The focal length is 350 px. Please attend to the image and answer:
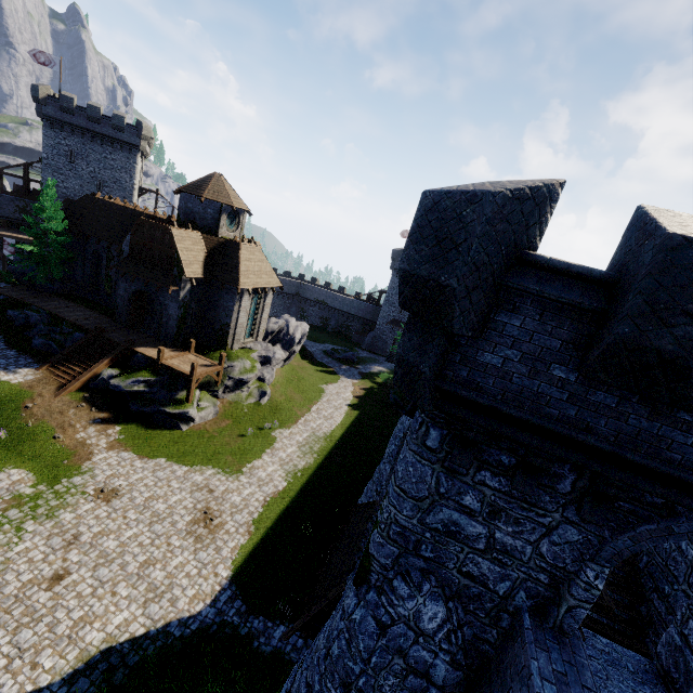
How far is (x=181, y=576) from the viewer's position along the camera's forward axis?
1534 centimetres

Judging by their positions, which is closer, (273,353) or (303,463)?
(303,463)

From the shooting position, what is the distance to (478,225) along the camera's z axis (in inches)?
165

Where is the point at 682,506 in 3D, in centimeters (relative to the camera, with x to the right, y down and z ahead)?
(447, 212, 461)

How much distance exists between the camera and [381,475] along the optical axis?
15.5 meters

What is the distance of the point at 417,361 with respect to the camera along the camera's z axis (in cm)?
533

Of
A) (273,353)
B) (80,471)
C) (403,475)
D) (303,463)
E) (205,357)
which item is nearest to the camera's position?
(403,475)

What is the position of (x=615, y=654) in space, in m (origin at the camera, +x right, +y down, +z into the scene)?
(5.69, 6.51, 7.32)

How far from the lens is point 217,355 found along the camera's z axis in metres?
28.6

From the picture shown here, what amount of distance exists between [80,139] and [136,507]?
156 ft

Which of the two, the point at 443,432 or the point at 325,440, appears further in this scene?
the point at 325,440

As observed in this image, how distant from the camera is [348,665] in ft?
21.4

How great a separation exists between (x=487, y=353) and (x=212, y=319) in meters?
28.3

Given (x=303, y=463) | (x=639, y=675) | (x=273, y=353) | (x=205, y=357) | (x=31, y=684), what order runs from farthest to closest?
(x=273, y=353) → (x=205, y=357) → (x=303, y=463) → (x=31, y=684) → (x=639, y=675)

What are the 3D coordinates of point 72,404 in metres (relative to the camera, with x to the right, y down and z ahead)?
(-17.53, 3.70, 22.12)

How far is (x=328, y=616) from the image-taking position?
399 inches

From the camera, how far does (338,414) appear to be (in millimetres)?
33875

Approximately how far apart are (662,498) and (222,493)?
67.4ft

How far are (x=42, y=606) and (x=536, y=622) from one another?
16.9 metres

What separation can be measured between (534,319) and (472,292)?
3.16ft

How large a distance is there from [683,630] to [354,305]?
57162 millimetres

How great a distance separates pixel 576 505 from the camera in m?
5.42
